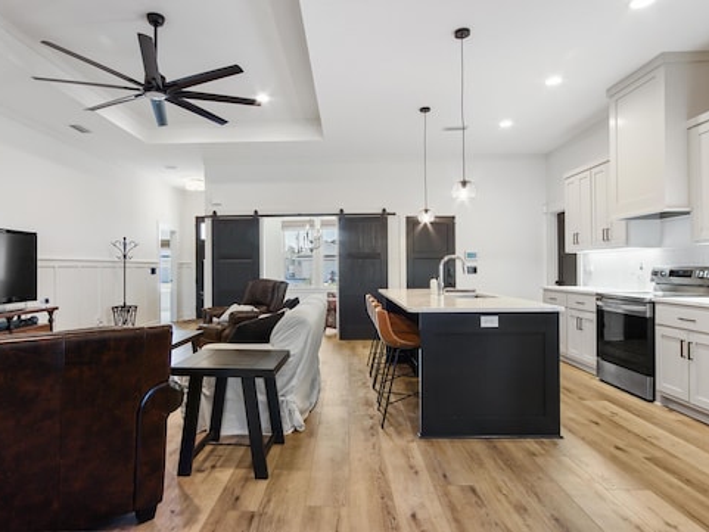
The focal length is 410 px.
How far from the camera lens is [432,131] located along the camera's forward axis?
532 cm

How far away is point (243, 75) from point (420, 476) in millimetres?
4008

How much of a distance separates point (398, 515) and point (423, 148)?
5.09 meters

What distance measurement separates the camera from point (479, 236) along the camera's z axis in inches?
265

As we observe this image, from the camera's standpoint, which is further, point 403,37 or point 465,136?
point 465,136

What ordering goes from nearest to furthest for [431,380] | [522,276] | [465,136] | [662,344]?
1. [431,380]
2. [662,344]
3. [465,136]
4. [522,276]

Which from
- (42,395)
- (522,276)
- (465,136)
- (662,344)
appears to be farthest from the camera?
(522,276)

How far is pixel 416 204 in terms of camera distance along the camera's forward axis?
21.9 feet

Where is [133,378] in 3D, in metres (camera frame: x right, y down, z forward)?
(-0.92, 0.46, 1.64)

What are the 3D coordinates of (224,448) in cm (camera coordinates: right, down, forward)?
(-84, 118, 259)

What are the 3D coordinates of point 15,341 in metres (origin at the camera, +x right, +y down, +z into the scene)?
(-1.24, 0.27, 1.42)

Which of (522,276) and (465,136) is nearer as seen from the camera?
(465,136)

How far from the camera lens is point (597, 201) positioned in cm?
464

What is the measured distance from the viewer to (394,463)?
2421 mm

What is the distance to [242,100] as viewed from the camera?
3.46m

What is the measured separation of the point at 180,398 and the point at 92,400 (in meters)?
0.34

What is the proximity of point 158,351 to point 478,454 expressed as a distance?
197 cm

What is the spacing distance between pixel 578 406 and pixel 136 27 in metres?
4.81

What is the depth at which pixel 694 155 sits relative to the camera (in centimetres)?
349

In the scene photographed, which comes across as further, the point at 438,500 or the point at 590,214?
the point at 590,214

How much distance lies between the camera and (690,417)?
322 cm

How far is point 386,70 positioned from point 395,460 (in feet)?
10.4

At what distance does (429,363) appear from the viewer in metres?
2.76
